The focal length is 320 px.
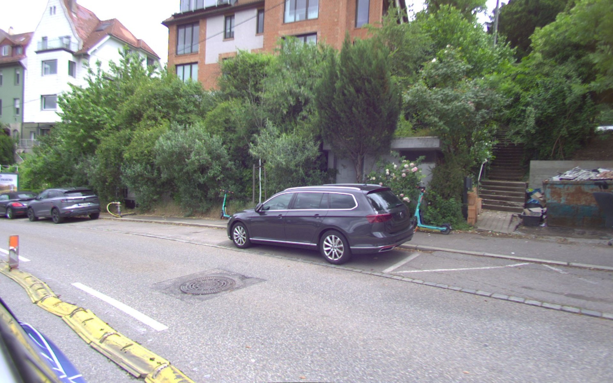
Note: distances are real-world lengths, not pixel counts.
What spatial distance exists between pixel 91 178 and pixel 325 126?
688 inches

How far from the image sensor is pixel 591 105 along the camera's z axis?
13.4 m

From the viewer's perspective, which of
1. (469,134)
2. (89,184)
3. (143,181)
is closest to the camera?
(469,134)

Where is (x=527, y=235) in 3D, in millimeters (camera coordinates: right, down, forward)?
(5562, 1072, 7861)

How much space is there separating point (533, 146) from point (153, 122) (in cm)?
1781

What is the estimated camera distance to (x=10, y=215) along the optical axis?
17.4m

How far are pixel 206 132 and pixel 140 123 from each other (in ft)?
19.8

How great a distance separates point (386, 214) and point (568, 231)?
20.4 feet

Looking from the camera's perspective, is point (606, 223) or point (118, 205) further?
point (118, 205)

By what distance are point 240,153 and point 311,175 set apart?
5335mm

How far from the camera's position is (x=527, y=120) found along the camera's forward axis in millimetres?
13230

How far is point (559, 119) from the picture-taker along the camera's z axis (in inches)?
476

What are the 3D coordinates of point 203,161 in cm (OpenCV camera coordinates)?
(-393, -111, 1278)

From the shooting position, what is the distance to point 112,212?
18541mm

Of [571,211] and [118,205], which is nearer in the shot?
[571,211]

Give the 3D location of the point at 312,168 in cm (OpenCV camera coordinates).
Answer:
(38, -75, 1106)

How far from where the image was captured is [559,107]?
12.0 metres

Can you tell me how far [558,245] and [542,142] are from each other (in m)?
8.55

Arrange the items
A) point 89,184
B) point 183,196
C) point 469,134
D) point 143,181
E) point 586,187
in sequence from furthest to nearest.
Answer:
1. point 89,184
2. point 143,181
3. point 183,196
4. point 469,134
5. point 586,187

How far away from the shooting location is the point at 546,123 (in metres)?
12.4

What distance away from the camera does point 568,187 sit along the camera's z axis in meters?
8.04

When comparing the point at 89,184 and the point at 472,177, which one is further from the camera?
the point at 89,184

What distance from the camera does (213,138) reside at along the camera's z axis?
14.1 metres
